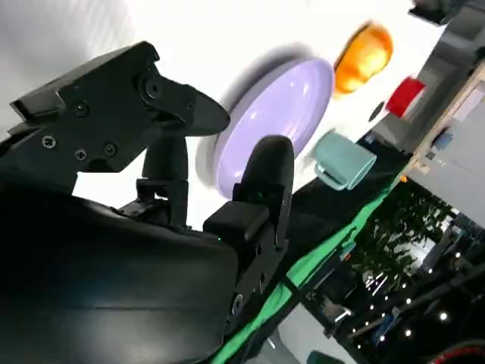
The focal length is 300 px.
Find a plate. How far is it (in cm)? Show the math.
Pixel: (281, 114)
Endpoints: (215, 186), (327, 63)
Apparent size = sqrt((327 - 215)^2 + (186 - 63)^2) = 166 px
True size ≈ 18.3 cm
Distance = focal length * true size / apparent size = 300 * 18.3 / 166 = 33.1 cm
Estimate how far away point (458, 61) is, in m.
1.783
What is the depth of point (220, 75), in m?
0.249
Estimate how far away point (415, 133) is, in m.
2.141
